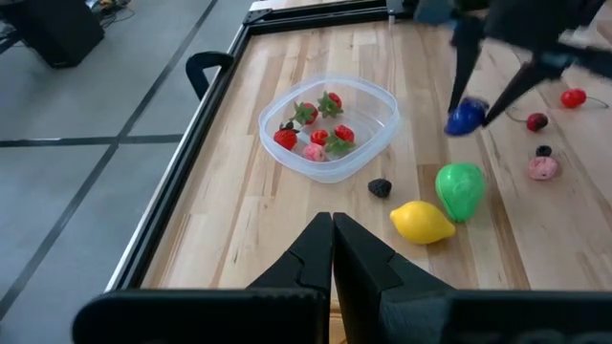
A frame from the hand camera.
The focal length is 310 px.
Does a tool sliding straight from the red cherry at <536, 119> to the black berry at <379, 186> move toward the image's left edge? Yes.
If you subtract the horizontal image position of the black berry from that of the red cherry at <536, 119>, measured from the left edge, is the result positive? Yes.
Starting above the green fruit at <460, 180>, does the gripper need to move left in the image to reach the strawberry at <319, 134>? Yes.
